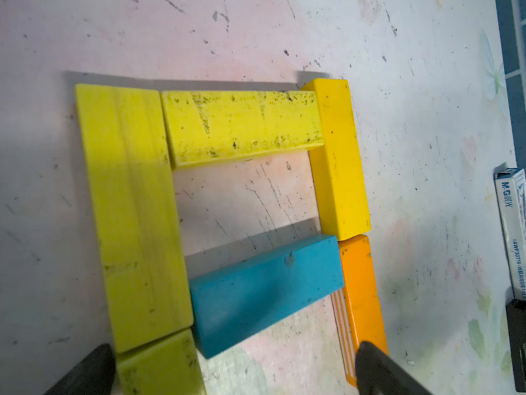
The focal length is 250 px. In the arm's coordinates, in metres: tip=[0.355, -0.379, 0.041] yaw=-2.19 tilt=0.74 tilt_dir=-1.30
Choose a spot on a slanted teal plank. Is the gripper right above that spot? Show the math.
Slanted teal plank: at (265, 291)
Where the gripper would land: (221, 335)
Error right in the image: about 0.023 m
Error up in the image: about 0.015 m
Image right, in the arm's axes = (cos(yaw), sin(yaw)) = (cos(-2.19), sin(-2.19)) = (-0.580, -0.814)
Image up, in the arm's axes = (-sin(yaw), cos(yaw)) = (0.814, -0.580)
Move = error right * image right + error up * image up = 0.023 * (-0.580, -0.814) + 0.015 * (0.814, -0.580) = (-0.001, -0.027) m
Target = tip + move = (0.355, -0.379) + (-0.001, -0.027) = (0.354, -0.406) m
Length of the move = sqrt((-0.001)^2 + (-0.027)^2) = 0.027 m
Lined up (within 0.02 m)? 0.027 >= 0.02, so no
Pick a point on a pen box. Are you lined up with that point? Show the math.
Pen box: at (518, 237)
Where the gripper would land: (221, 335)
Error right in the image: about 0.397 m
Error up in the image: about 0.030 m
Image right, in the arm's axes = (cos(yaw), sin(yaw)) = (cos(-2.19), sin(-2.19)) = (-0.580, -0.814)
Image up, in the arm's axes = (-sin(yaw), cos(yaw)) = (0.814, -0.580)
Move = error right * image right + error up * image up = 0.397 * (-0.580, -0.814) + 0.030 * (0.814, -0.580) = (-0.206, -0.341) m
Target = tip + move = (0.355, -0.379) + (-0.206, -0.341) = (0.149, -0.720) m
Length of the move = sqrt((-0.206)^2 + (-0.341)^2) = 0.398 m
Lined up (within 0.02 m)? 0.398 >= 0.02, so no
